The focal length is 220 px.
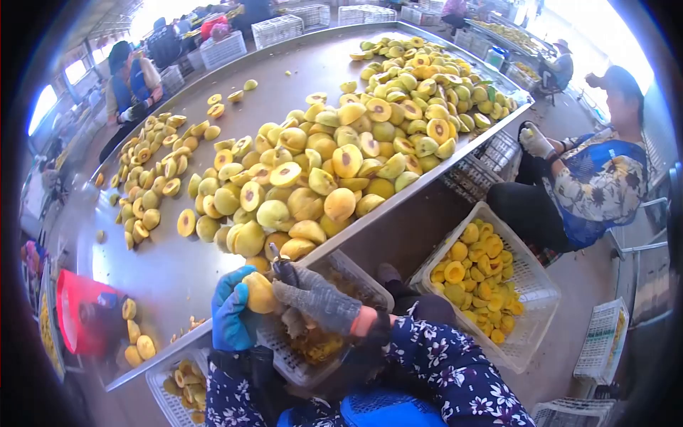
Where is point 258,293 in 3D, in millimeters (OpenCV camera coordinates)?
(-123, 98, 258)

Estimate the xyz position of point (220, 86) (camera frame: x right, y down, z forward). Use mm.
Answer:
(-624, -632, 760)

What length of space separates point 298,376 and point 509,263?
77.4cm

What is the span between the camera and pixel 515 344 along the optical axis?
1.799 ft

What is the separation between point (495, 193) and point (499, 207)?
61 mm

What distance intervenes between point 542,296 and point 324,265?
2.995 ft

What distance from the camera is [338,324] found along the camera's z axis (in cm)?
26.9

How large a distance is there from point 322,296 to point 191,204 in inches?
18.42

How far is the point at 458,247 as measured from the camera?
2.010ft

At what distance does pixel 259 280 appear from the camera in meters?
0.266

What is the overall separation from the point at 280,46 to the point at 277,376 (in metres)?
1.414

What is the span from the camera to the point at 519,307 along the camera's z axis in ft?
2.198

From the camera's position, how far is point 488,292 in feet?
1.898

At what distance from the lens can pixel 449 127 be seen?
503 millimetres

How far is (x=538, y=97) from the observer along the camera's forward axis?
1.541m

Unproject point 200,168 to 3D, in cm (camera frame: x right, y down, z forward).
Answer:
(-46.3, -15.5, 54.2)

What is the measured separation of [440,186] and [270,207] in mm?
840

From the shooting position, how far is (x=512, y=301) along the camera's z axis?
0.680 metres
